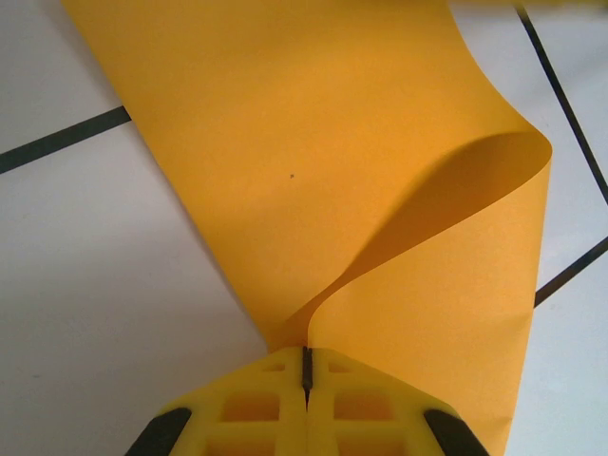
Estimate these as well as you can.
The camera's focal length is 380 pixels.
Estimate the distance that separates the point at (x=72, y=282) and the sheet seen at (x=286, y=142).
Approx. 5.9 centimetres.

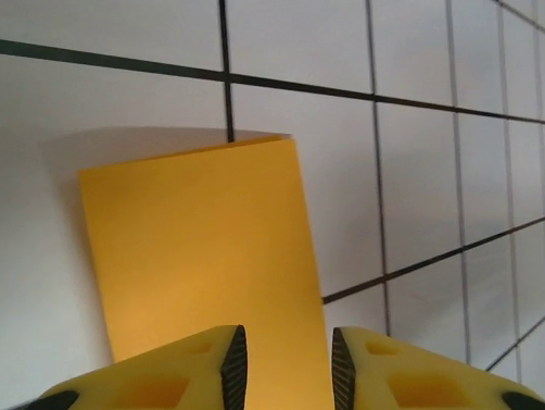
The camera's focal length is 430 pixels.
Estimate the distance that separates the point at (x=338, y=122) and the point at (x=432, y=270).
Approx. 12.6 centimetres.

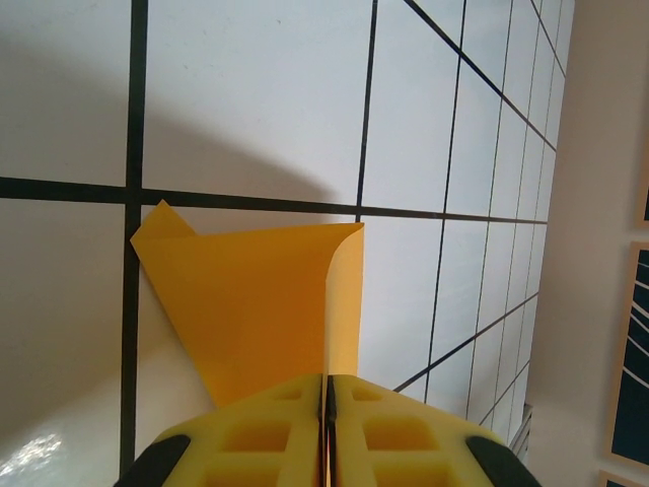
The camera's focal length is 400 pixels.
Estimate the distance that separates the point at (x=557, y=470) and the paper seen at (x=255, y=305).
Approx. 73.6 centimetres.

